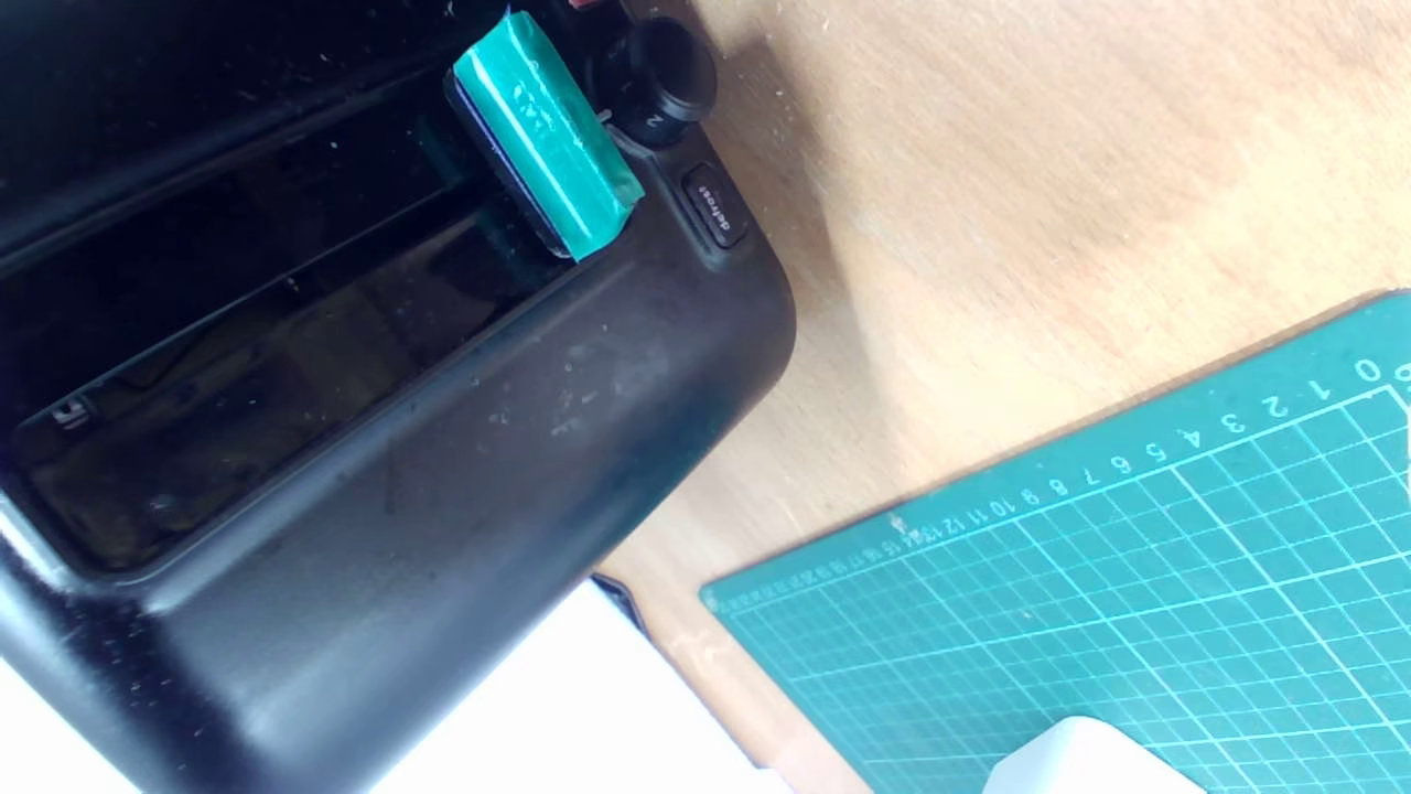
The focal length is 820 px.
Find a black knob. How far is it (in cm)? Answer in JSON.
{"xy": [654, 81], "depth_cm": 23.5}
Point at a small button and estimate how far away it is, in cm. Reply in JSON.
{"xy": [722, 218], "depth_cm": 26.4}
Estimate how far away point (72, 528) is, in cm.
14.9
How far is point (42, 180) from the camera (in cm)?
15.5
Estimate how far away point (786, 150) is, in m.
0.292
